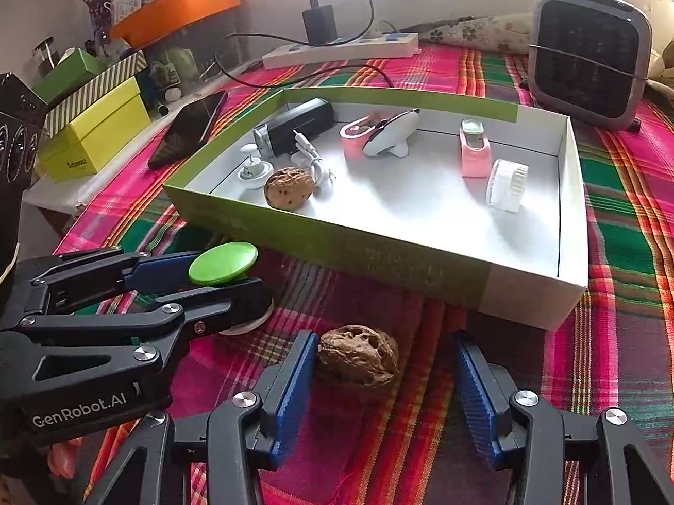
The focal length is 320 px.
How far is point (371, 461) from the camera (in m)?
0.099
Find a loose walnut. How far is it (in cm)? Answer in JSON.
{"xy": [358, 355], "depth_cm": 10.2}
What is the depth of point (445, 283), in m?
0.124
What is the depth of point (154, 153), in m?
0.278
